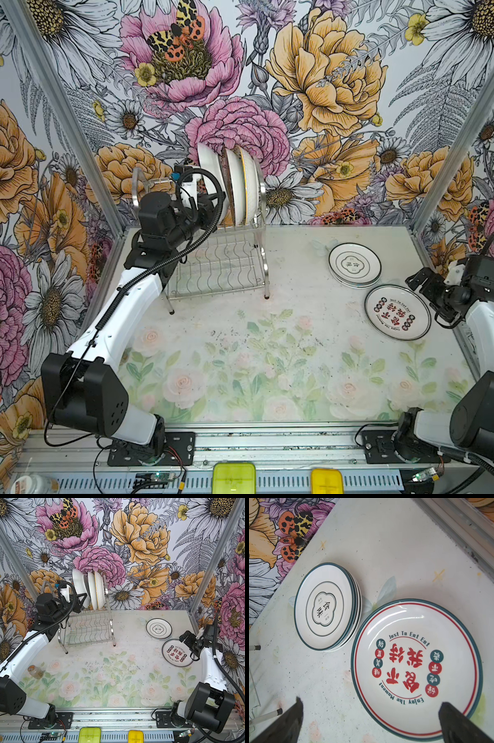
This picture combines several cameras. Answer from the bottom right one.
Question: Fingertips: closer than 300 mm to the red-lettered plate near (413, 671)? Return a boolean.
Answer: true

